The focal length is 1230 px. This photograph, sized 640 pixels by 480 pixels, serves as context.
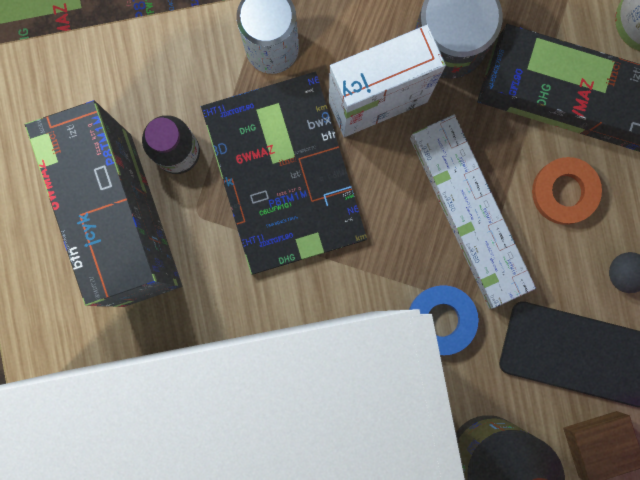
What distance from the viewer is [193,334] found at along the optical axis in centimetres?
120.1

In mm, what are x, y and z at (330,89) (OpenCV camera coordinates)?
(10, -139, 1130)

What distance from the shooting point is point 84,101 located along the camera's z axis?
1215mm

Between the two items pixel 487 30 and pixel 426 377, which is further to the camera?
pixel 487 30

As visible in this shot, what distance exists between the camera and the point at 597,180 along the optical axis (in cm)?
119.0

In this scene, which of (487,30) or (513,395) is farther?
(513,395)

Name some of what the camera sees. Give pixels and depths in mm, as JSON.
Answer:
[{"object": "book", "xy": [283, 173], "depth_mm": 1192}]

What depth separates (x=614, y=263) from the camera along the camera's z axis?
1.178m

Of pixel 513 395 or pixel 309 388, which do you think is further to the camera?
pixel 513 395

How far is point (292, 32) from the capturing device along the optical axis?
1.092 m

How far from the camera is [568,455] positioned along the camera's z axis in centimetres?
119.4

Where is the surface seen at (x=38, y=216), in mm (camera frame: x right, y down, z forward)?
(-277, -23, 1208)

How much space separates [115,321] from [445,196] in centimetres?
34.4

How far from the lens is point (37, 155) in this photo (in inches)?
39.80

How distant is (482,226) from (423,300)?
0.091m

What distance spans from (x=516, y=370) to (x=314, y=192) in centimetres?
26.1

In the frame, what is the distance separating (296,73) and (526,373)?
37.1 cm

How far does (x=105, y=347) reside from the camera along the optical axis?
1201 mm
